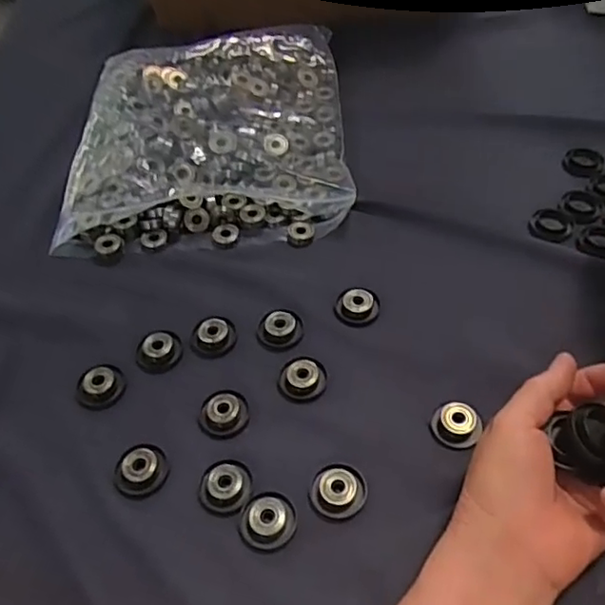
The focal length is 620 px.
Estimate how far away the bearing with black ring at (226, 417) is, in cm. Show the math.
Opposite edges: (199, 416), (249, 416)
Physical size ≈ 3.2 cm
Apparent size = 249 - 199 = 50 px
Distance = focal length × physical size / apparent size = 620 × 3.2 / 50 = 39.7 cm
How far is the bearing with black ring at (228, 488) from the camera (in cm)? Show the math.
Opposite edges: (224, 460), (224, 515)
Physical size ≈ 3.3 cm
Apparent size = 515 - 460 = 55 px
Distance = focal length × physical size / apparent size = 620 × 3.3 / 55 = 37.2 cm
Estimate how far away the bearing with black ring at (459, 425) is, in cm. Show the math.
Opposite edges: (429, 425), (482, 425)
Physical size ≈ 3.3 cm
Apparent size = 482 - 429 = 53 px
Distance = focal length × physical size / apparent size = 620 × 3.3 / 53 = 38.6 cm
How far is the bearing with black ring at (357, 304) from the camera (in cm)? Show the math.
Opposite edges: (334, 308), (379, 308)
Physical size ≈ 3.3 cm
Apparent size = 379 - 334 = 45 px
Distance = focal length × physical size / apparent size = 620 × 3.3 / 45 = 45.5 cm
